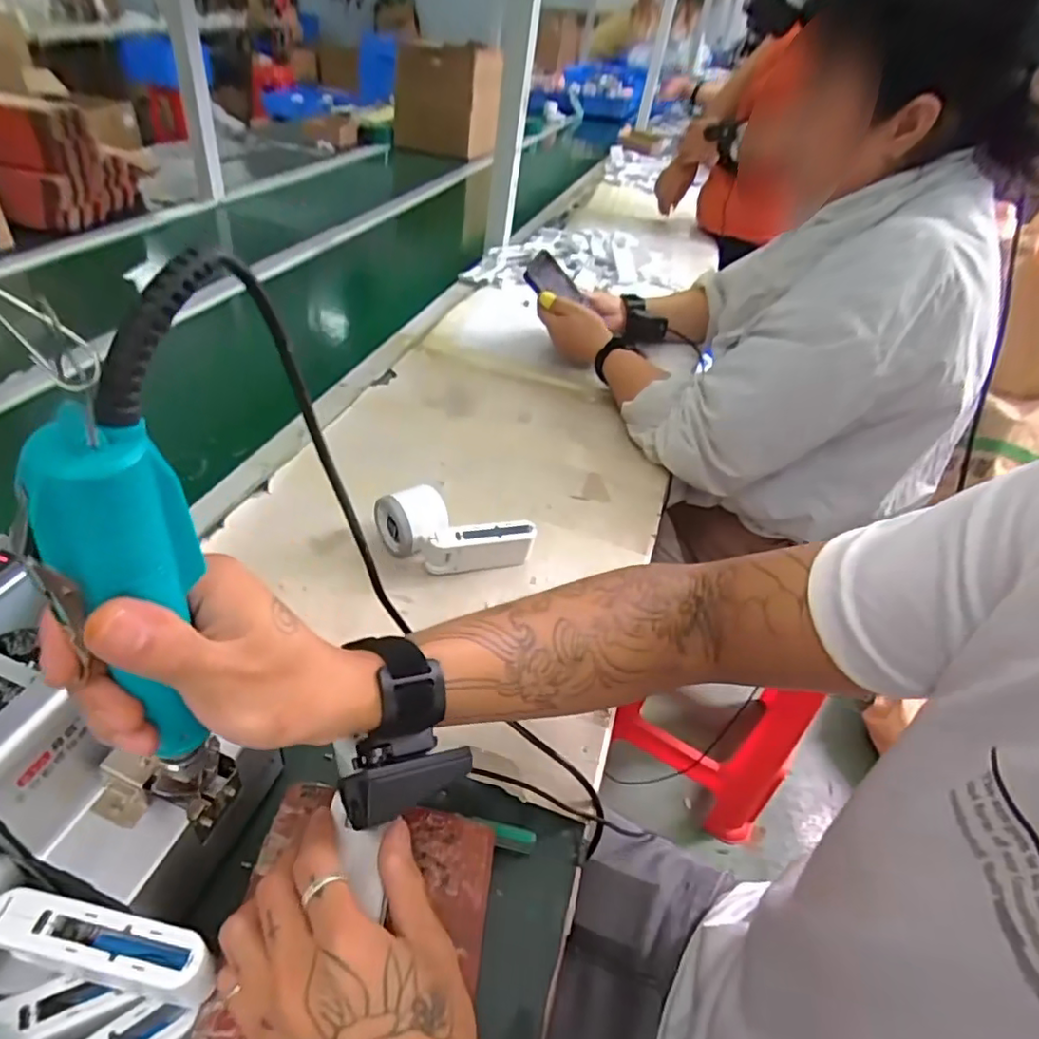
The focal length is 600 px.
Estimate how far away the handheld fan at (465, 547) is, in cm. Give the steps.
Endpoints: (374, 504), (526, 560)
Physical span ≈ 15.4 cm
Span in the image = √((526 − 374)² + (560 − 504)²) = 162 px
Depth = focal length × physical span / span in the image = 600 × 15.4 / 162 = 57.0 cm
